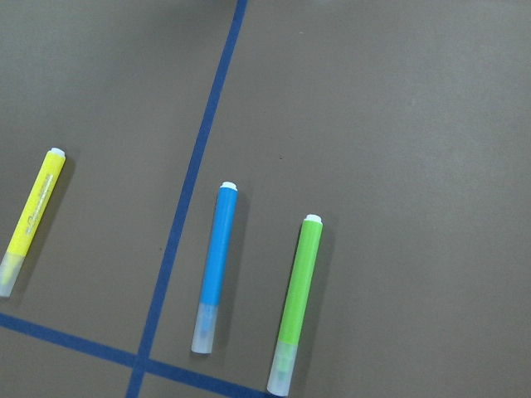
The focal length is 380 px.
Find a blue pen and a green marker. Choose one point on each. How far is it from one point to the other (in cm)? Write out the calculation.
Blue pen: pixel (227, 195), depth ≈ 31.4 cm
Green marker: pixel (283, 365), depth ≈ 27.7 cm
Difference across the image ≈ 13.1 cm
Depth difference = 31.4 - 27.7 = 3.7 cm
Distance = sqrt(difference across the image^2 + depth difference^2) = sqrt(13.1^2 + 3.7^2) = 13.6 cm
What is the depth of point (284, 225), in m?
0.316
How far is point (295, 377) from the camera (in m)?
0.284
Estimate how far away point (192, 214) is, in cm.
32.8
